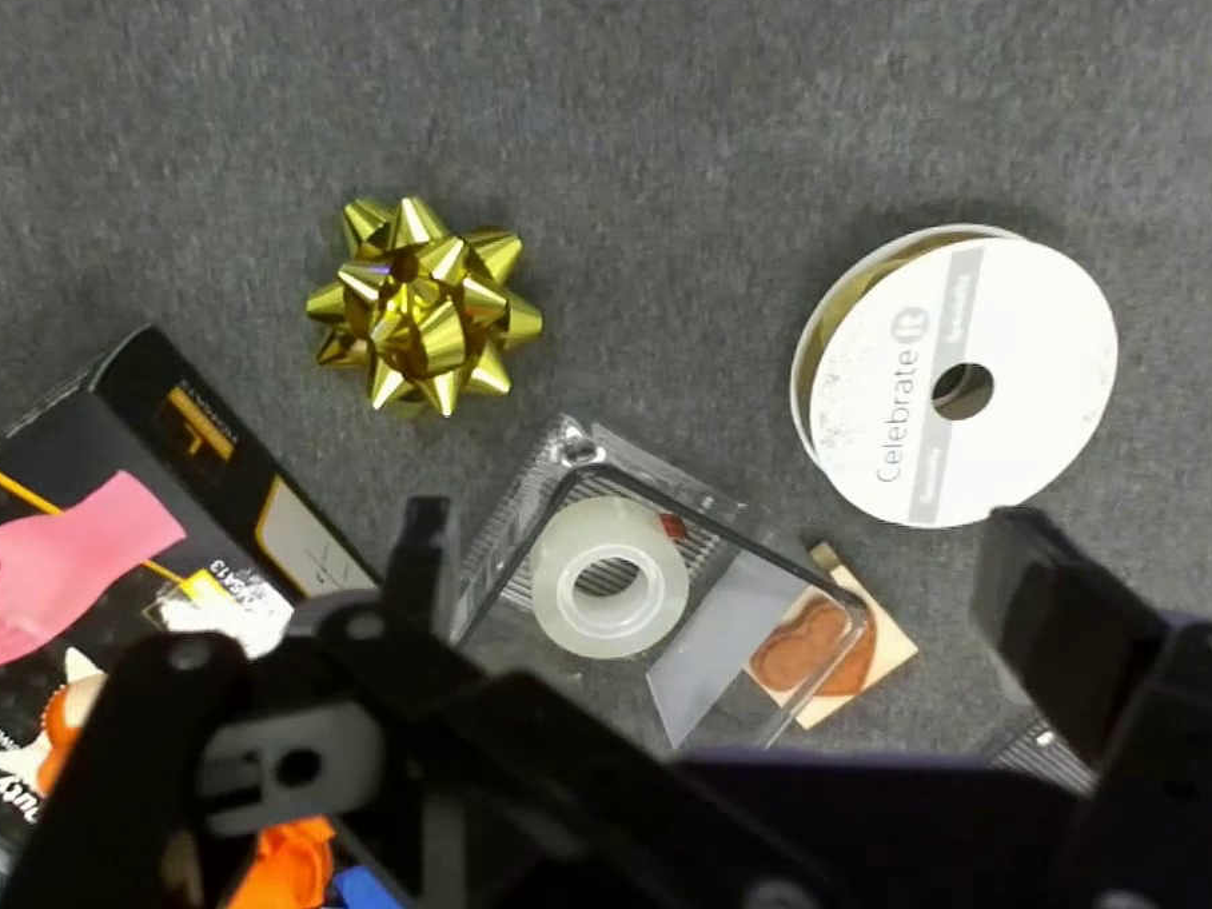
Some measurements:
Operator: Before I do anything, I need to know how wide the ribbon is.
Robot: I'd say 99 millimeters.
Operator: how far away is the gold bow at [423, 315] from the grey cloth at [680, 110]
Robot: About 97 millimeters.
